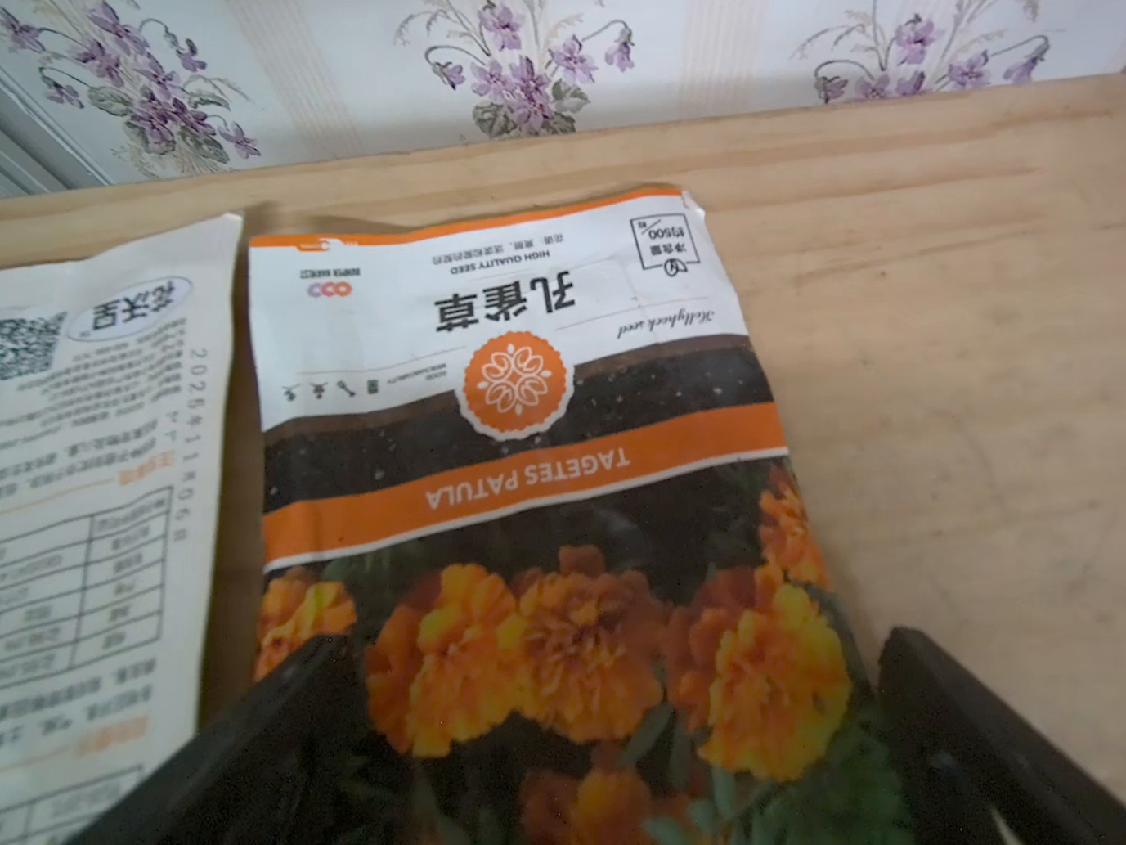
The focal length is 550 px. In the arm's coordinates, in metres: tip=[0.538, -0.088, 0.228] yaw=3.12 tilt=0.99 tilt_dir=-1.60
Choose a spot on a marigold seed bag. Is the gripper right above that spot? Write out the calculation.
Marigold seed bag: at (524, 389)
Going straight down, the gripper lands at: (619, 658)
Offset right in the picture ≈ -0.020 m
Offset up in the picture ≈ 0.047 m
Picture right, in the arm's axes = (cos(yaw), sin(yaw)) = (cos(3.12), sin(3.12)) = (-1.000, 0.022)
Picture up, in the arm's axes = (-sin(yaw), cos(yaw)) = (-0.022, -1.000)
Move = offset right × picture right + offset up × picture up = -0.020 × (-1.000, 0.022) + 0.047 × (-0.022, -1.000) = (0.019, -0.047) m
Target = tip + move = (0.538, -0.088) + (0.019, -0.047) = (0.557, -0.135) m
Length of the move = √(0.019² + (-0.047)²) = 0.051 m
Lined up (within 0.02 m)? 0.051 ≥ 0.02, so no
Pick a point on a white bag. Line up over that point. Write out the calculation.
White bag: at (40, 458)
Going straight down, the gripper lands at: (619, 658)
Offset right in the picture ≈ -0.116 m
Offset up in the picture ≈ 0.034 m
Picture right, in the arm's axes = (cos(yaw), sin(yaw)) = (cos(3.12), sin(3.12)) = (-1.000, 0.022)
Picture up, in the arm's axes = (-sin(yaw), cos(yaw)) = (-0.022, -1.000)
Move = offset right × picture right + offset up × picture up = -0.116 × (-1.000, 0.022) + 0.034 × (-0.022, -1.000) = (0.115, -0.037) m
Target = tip + move = (0.538, -0.088) + (0.115, -0.037) = (0.653, -0.125) m
Length of the move = √(0.115² + (-0.037)²) = 0.121 m
Lined up already (within 0.02 m)? 0.121 ≥ 0.02, so no
